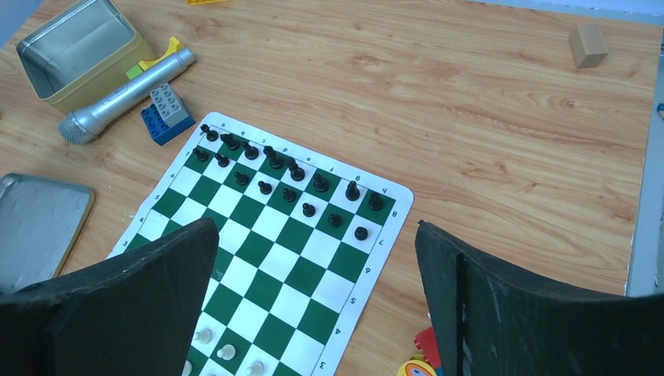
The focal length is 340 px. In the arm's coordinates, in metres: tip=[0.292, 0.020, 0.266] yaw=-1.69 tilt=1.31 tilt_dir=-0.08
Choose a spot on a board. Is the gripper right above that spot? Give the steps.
Board: pixel (296, 273)
Going straight down, the gripper lands at: (357, 294)
Gap right in the image ≈ -0.071 m
Gap up in the image ≈ 0.025 m
Image right, in the arm's axes = (cos(yaw), sin(yaw)) = (cos(-1.69), sin(-1.69)) = (-0.119, -0.993)
Image up, in the arm's axes = (-sin(yaw), cos(yaw)) = (0.993, -0.119)
Move = gap right · image right + gap up · image up = -0.071 · (-0.119, -0.993) + 0.025 · (0.993, -0.119) = (0.033, 0.068) m
Goal = tip + move = (0.292, 0.020) + (0.033, 0.068) = (0.325, 0.088) m
Length of the move = √(0.033² + 0.068²) = 0.076 m
Lined up (within 0.02 m)? 0.076 ≥ 0.02, so no
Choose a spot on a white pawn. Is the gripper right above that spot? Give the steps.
White pawn: pixel (227, 352)
Going straight down, the gripper lands at: (357, 294)
Gap right in the image ≈ -0.146 m
Gap up in the image ≈ -0.059 m
Image right, in the arm's axes = (cos(yaw), sin(yaw)) = (cos(-1.69), sin(-1.69)) = (-0.119, -0.993)
Image up, in the arm's axes = (-sin(yaw), cos(yaw)) = (0.993, -0.119)
Move = gap right · image right + gap up · image up = -0.146 · (-0.119, -0.993) + (-0.059) · (0.993, -0.119) = (-0.041, 0.152) m
Goal = tip + move = (0.292, 0.020) + (-0.041, 0.152) = (0.251, 0.172) m
Length of the move = √((-0.041)² + 0.152²) = 0.157 m
Lined up (within 0.02 m)? 0.157 ≥ 0.02, so no
